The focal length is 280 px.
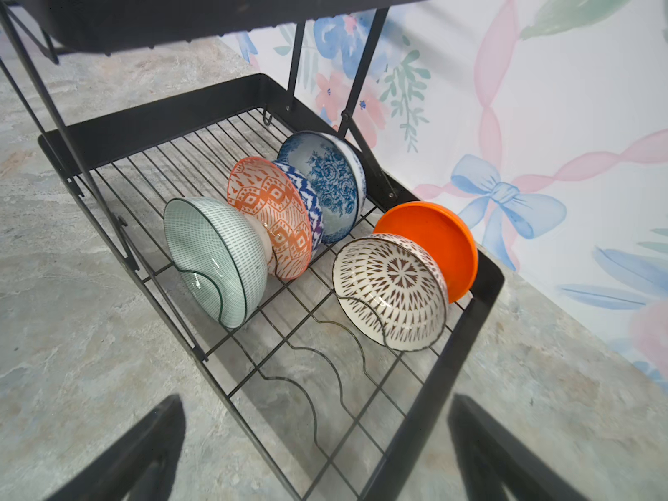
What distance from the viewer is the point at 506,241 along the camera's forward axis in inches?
16.63

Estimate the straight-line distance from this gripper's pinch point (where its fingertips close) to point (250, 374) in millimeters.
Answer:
180

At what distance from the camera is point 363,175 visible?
0.287 metres

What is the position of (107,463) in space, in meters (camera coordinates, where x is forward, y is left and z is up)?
(0.064, 0.054, -0.048)

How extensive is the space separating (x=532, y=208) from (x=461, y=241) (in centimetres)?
17.5

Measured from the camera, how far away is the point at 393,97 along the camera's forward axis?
417mm

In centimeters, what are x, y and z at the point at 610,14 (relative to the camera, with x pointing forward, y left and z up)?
(26.7, -24.6, 19.7)

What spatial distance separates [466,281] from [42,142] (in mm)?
423

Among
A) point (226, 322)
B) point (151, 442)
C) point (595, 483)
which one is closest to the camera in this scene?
point (151, 442)

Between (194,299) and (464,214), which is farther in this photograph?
(464,214)

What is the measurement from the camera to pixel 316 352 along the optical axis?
0.284 m

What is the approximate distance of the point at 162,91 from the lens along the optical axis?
42.4 cm

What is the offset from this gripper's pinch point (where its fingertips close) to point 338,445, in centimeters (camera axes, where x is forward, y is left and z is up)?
(15.2, -1.0, -11.0)

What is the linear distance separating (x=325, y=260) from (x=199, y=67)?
41.3 centimetres

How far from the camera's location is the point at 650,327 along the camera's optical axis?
1.211ft

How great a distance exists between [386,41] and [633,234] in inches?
14.43

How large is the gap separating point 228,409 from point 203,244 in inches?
5.38

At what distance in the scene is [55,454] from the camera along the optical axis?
19.4 centimetres

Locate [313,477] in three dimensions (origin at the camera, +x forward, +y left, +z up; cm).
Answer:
(23.3, 1.8, -17.8)

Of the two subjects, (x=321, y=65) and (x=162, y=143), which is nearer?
(x=162, y=143)

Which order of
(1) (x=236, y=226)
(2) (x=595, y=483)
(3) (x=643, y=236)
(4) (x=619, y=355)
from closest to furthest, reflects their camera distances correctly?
(1) (x=236, y=226) < (2) (x=595, y=483) < (3) (x=643, y=236) < (4) (x=619, y=355)

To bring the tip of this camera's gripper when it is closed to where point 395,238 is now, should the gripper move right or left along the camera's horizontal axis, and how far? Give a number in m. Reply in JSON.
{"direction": "right", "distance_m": 0.057}

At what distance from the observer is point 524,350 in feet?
1.185

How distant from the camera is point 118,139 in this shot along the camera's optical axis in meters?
0.299

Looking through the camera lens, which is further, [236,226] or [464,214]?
[464,214]

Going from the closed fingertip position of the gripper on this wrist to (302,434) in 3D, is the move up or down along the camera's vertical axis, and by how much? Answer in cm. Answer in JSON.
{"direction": "down", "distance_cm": 10.2}

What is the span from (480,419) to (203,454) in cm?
23.0
